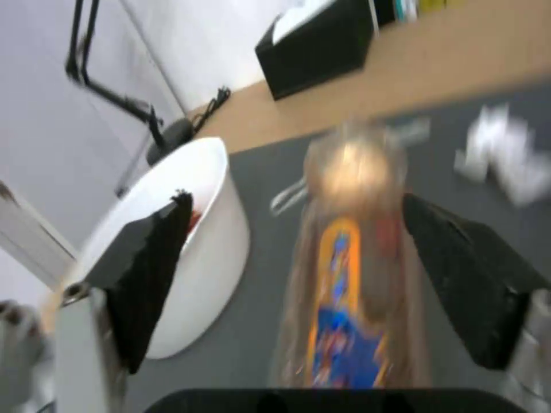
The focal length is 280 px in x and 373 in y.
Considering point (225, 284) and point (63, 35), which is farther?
point (63, 35)

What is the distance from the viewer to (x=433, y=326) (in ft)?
0.661

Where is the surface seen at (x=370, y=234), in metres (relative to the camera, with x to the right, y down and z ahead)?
(0.086, 0.020, 0.259)

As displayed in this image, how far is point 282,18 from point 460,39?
338mm

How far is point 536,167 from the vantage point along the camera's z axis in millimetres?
220

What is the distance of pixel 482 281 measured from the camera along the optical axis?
79 mm

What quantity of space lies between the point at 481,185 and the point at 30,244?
1111 mm

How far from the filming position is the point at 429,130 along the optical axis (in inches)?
11.89

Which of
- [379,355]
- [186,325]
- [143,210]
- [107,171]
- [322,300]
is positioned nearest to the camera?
[379,355]

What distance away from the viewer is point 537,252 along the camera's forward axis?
7.55 inches

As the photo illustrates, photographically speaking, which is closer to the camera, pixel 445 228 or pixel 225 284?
pixel 445 228

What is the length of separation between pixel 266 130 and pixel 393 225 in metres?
0.342

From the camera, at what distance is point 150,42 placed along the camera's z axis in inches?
32.32

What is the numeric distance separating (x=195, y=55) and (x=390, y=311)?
76.2 centimetres

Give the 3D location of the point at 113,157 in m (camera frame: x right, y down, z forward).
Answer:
(-0.642, -0.142, 1.086)

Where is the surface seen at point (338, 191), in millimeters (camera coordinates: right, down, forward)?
(65, -11, 293)

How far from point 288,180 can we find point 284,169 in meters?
0.026

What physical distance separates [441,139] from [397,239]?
0.105 m

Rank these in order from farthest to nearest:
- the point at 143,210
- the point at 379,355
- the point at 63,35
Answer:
the point at 63,35 > the point at 143,210 > the point at 379,355

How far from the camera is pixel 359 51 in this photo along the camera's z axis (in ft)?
1.666

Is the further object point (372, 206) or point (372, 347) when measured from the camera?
point (372, 206)

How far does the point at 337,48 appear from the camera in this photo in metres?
0.529

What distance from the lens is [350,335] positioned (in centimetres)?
21.3
